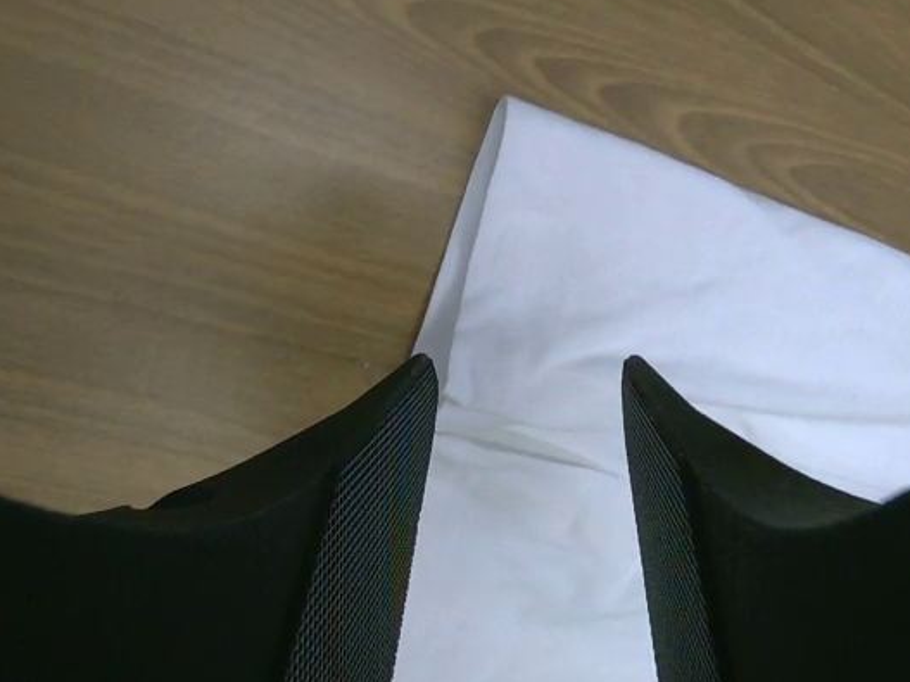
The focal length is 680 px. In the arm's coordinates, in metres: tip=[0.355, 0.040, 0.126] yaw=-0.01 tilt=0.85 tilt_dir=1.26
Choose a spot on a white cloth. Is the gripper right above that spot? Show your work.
White cloth: at (884, 372)
Spot straight below the gripper: (445, 314)
Error right in the picture ≈ 0.199 m
Error up in the picture ≈ -0.035 m
Picture right, in the arm's axes = (cos(yaw), sin(yaw)) = (cos(-0.01), sin(-0.01)) = (1.000, -0.010)
Picture up, in the arm's axes = (-sin(yaw), cos(yaw)) = (0.010, 1.000)
Move = error right × picture right + error up × picture up = 0.199 × (1.000, -0.010) + (-0.035) × (0.010, 1.000) = (0.199, -0.037) m
New position = tip + move = (0.355, 0.040) + (0.199, -0.037) = (0.554, 0.003) m
Length of the move = √(0.199² + (-0.037)²) = 0.202 m
Lined up (within 0.02 m)? 0.202 ≥ 0.02, so no
